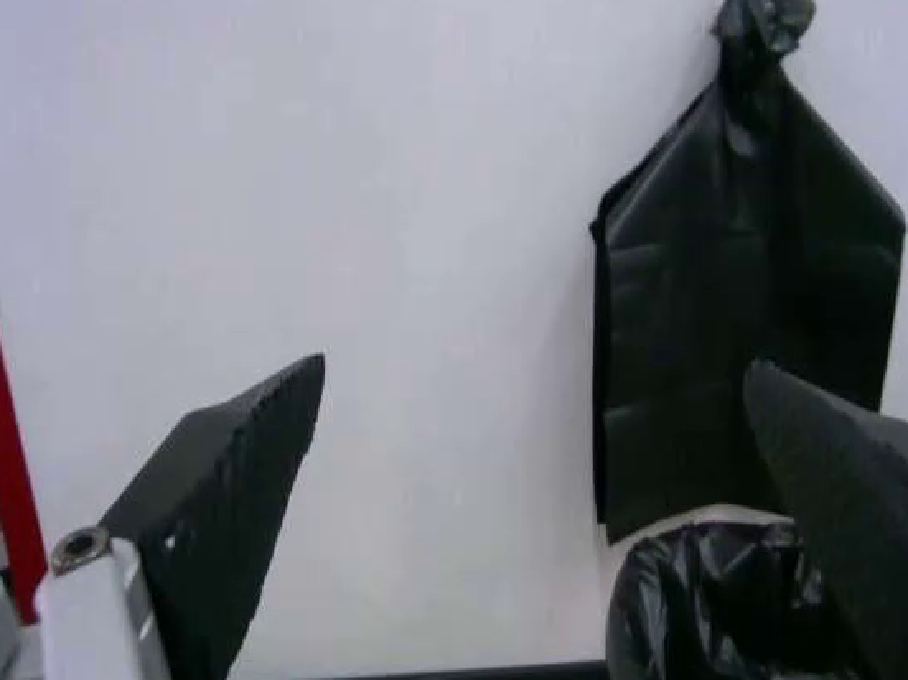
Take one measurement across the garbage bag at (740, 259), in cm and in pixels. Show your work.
Physical size ≈ 29.2 cm
Endpoints: (595, 259), (900, 259)
Apparent size = 900 - 595 = 305 px
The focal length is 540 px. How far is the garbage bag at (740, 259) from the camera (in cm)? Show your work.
Depth = focal length × physical size / apparent size = 540 × 29.2 / 305 = 51.7 cm
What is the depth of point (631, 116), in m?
0.524
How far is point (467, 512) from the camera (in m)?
0.608
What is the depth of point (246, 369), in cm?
55.5
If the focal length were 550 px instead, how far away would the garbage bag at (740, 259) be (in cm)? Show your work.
Depth = focal length × physical size / apparent size = 550 × 29.2 / 305 = 52.7 cm
